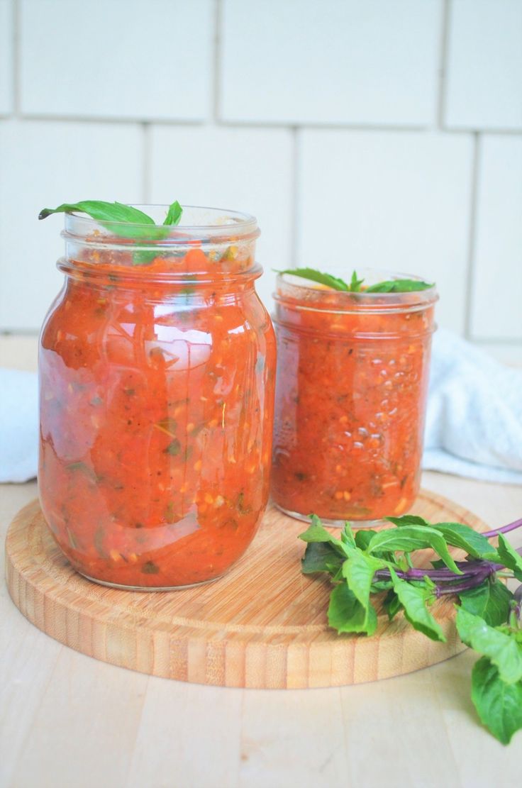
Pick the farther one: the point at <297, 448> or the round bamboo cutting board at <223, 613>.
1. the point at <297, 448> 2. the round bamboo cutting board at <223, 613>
1.
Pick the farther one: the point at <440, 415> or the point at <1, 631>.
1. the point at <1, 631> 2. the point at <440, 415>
2.
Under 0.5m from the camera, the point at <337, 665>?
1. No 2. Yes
1.
